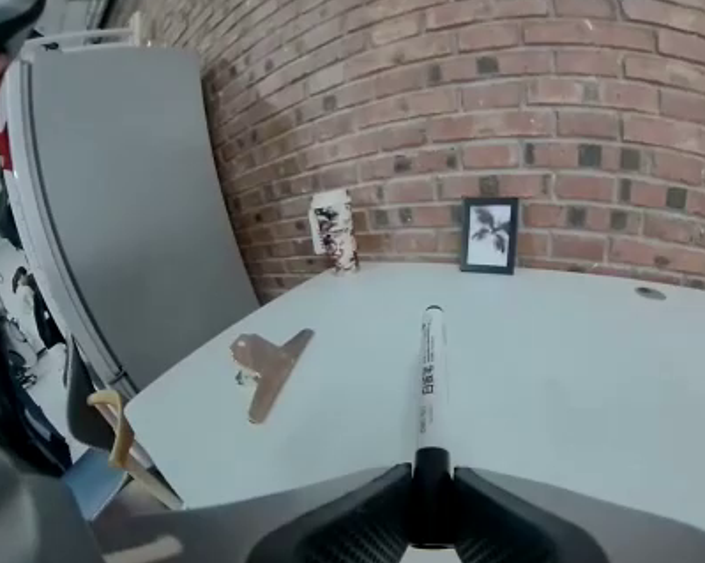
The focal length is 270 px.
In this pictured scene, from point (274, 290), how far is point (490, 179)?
0.788 metres

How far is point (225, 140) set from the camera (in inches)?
33.69

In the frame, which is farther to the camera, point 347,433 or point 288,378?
point 288,378

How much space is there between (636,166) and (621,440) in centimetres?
46.8

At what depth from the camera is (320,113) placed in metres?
0.628

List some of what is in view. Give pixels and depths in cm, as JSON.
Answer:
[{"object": "marker", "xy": [430, 367], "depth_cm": 12.9}]

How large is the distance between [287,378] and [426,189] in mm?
451

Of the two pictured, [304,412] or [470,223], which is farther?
[470,223]

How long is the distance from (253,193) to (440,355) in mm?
874

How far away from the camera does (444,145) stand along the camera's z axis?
494 mm

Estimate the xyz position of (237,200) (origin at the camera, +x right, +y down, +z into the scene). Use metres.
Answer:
(-0.388, -0.275, 0.924)

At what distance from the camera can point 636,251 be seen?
32.2 centimetres

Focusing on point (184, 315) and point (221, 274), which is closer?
point (184, 315)

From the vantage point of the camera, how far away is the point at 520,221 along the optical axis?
1.482 ft

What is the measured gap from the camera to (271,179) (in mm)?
797

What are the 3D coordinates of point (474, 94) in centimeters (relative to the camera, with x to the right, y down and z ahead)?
(19.6, -35.7, 42.6)

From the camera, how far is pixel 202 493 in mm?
188

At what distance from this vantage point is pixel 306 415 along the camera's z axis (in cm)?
24.7
